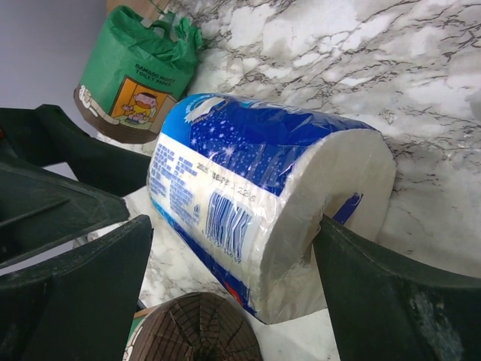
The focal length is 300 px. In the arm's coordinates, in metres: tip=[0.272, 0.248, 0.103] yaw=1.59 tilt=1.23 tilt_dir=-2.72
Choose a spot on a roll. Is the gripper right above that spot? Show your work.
Roll: pixel (248, 173)
Going straight down, the gripper lands at: (230, 221)
Offset right in the image ≈ 0.029 m
Offset up in the image ≈ 0.018 m
Image right, in the arm's axes = (cos(yaw), sin(yaw)) = (cos(1.59), sin(1.59)) = (-0.019, 1.000)
Image up, in the arm's axes = (-sin(yaw), cos(yaw)) = (-1.000, -0.019)
Move = offset right × image right + offset up × image up = 0.029 × (-0.019, 1.000) + 0.018 × (-1.000, -0.019) = (-0.019, 0.029) m
New position = tip + move = (0.272, 0.248) + (-0.019, 0.029) = (0.253, 0.277) m
Distance to move = √((-0.019)² + 0.029²) = 0.035 m
Lined up (within 0.02 m)? 0.035 ≥ 0.02, so no
